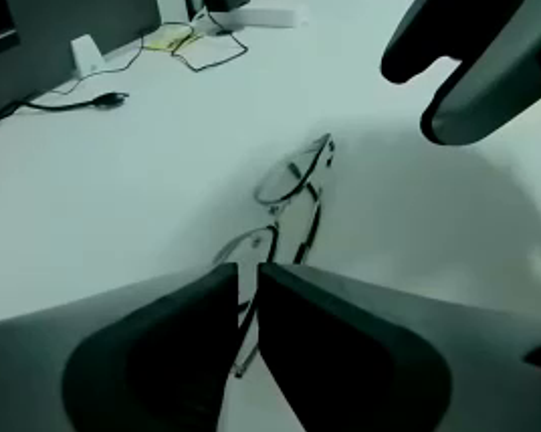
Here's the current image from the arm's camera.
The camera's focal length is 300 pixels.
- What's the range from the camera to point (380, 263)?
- 0.177 metres from the camera.
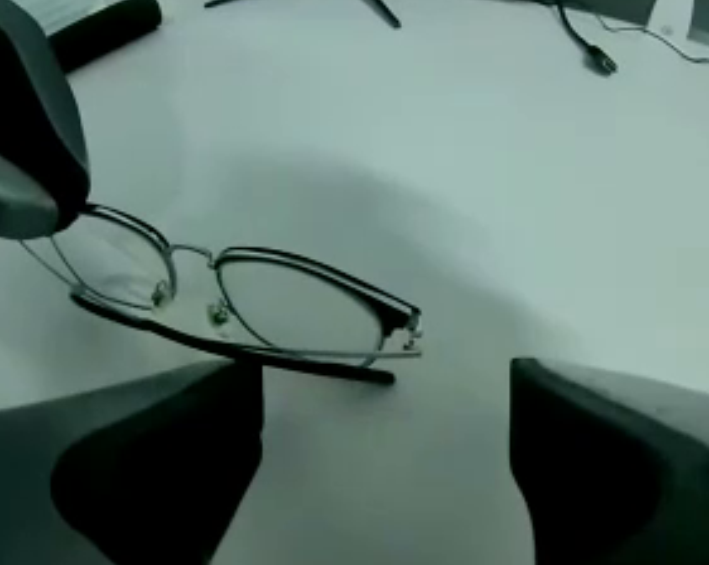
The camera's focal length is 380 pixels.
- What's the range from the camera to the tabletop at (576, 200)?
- 0.171 metres from the camera.
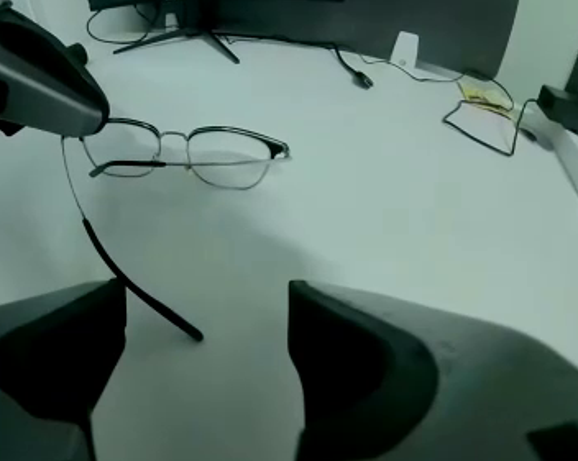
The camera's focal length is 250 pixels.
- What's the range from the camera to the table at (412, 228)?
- 0.181 metres from the camera.
